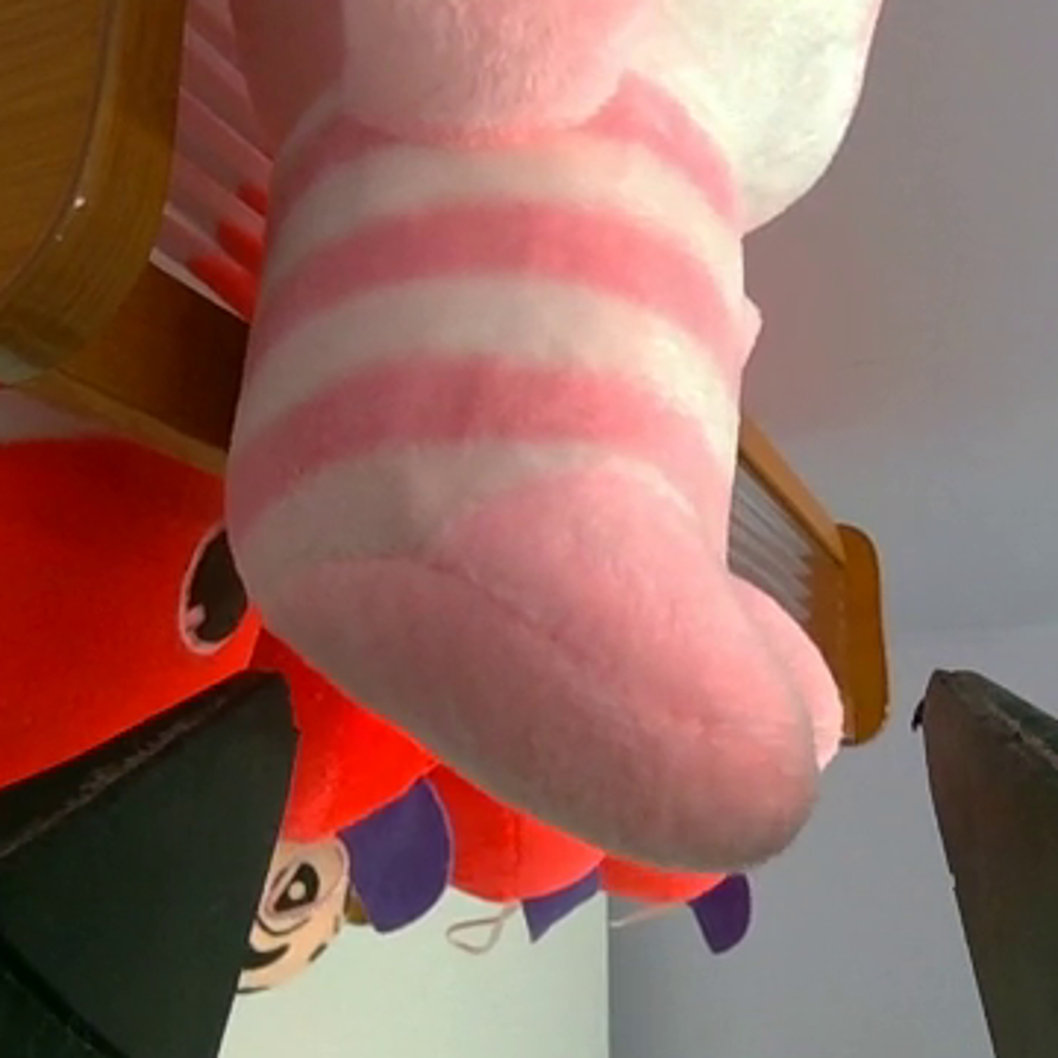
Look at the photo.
For a two-finger grasp, how wide is the purple fin at (x=398, y=850) in centimetres? Just the number. 2.7
closer to camera: the purple fin at (x=398, y=850) or the pink toy? pink toy
